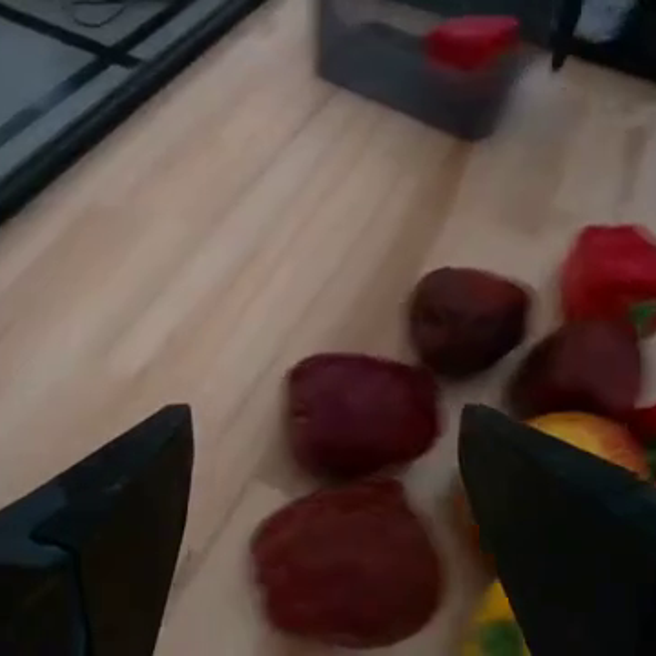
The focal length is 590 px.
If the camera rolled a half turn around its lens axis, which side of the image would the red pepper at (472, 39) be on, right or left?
Left
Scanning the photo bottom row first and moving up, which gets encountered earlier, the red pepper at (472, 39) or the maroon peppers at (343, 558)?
The maroon peppers
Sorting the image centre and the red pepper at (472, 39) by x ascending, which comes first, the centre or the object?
The centre
